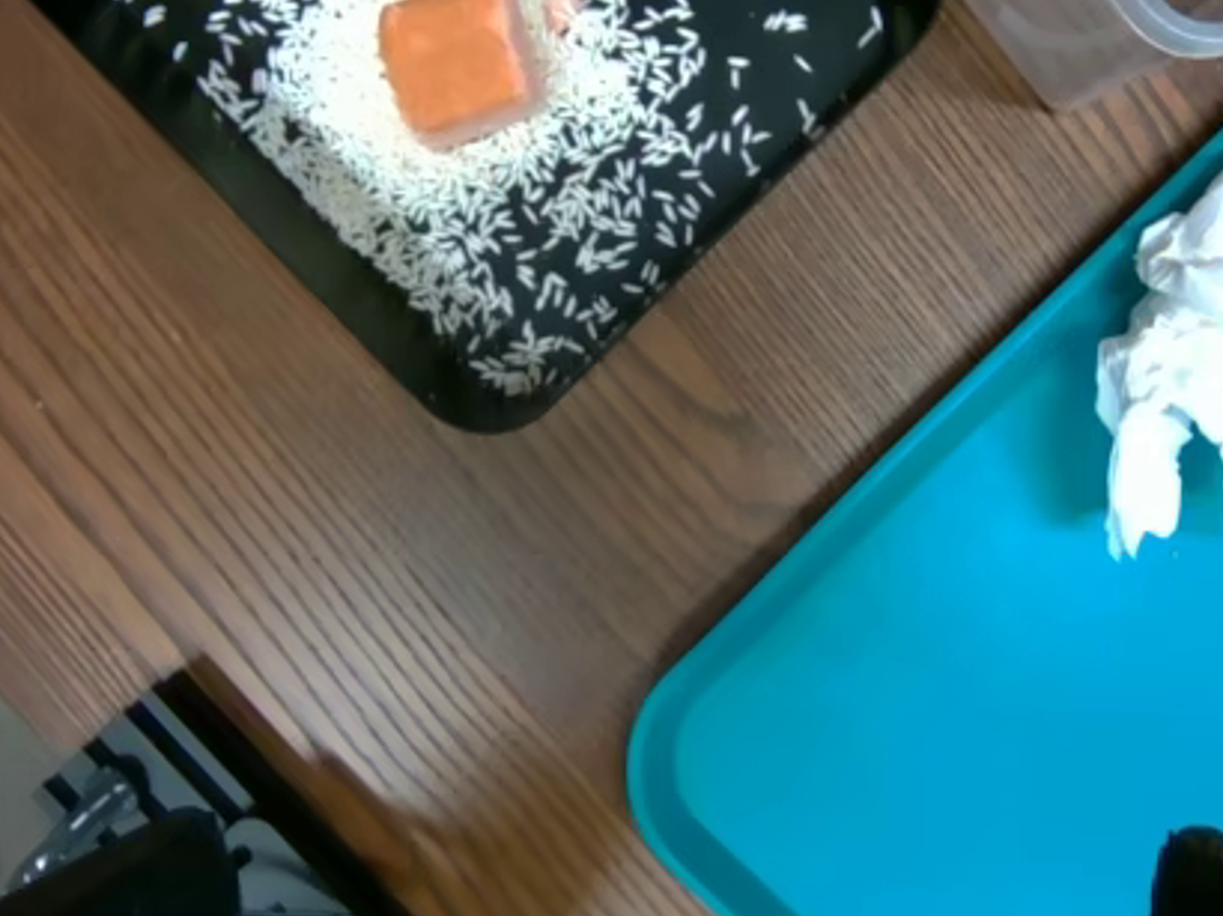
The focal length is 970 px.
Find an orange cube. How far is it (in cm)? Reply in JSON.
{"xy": [457, 46], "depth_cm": 26.8}
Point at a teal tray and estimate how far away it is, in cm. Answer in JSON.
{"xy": [973, 702], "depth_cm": 31.7}
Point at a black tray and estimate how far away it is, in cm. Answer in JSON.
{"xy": [132, 52], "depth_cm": 29.8}
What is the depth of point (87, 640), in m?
0.332
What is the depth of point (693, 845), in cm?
32.3
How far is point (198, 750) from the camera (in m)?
0.317
